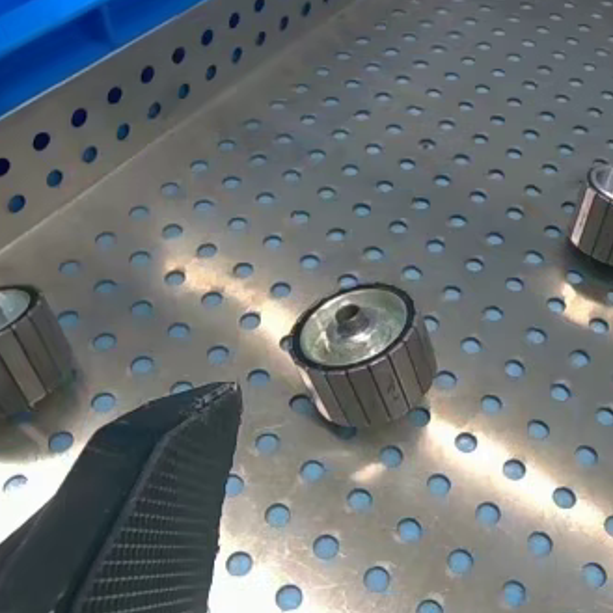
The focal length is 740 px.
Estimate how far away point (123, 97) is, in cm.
26.9
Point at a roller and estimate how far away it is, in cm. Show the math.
Position in the image: (362, 353)
Opposite edges: (334, 293), (397, 420)
Span in the image = sqrt((397 - 334)**2 + (420 - 293)**2) = 142 px
Real span ~ 4.3 cm
Depth = focal length * real span / span in the image = 740 * 4.3 / 142 = 22.4 cm
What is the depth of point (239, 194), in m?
0.282
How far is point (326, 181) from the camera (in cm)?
29.0
